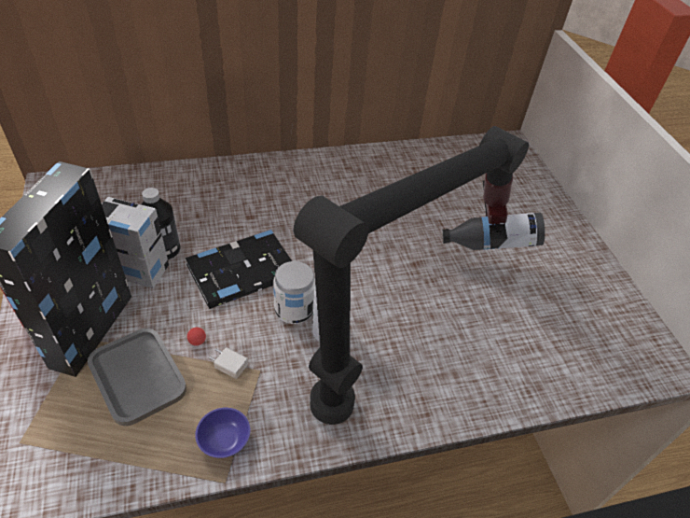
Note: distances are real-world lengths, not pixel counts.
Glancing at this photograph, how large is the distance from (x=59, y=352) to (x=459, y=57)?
42.37 inches

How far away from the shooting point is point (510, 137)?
0.938 meters

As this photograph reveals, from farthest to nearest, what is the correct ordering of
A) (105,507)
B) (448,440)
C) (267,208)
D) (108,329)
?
(267,208)
(108,329)
(448,440)
(105,507)

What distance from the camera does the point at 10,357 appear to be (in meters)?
1.003

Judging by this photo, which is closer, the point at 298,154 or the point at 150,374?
the point at 150,374

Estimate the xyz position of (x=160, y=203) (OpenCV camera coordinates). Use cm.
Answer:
(-35.5, -10.8, 110.7)

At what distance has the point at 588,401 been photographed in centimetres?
102.0

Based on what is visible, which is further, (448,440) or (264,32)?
(264,32)

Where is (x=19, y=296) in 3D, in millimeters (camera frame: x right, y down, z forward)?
(-474, 54, 835)

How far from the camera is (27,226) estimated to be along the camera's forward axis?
2.592ft

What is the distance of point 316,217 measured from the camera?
24.50 inches

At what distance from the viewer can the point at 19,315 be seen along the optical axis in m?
0.876

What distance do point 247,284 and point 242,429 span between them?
12.02 inches

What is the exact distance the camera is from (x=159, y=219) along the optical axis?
1106mm

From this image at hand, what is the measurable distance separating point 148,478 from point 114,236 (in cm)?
42.9

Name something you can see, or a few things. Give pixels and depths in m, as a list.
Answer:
- book (237, 268): 1.155 m
- jar (294, 292): 1.024 m
- box (59, 266): 0.865 m

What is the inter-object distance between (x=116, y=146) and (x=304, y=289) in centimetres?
64.1

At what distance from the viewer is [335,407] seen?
37.03 inches
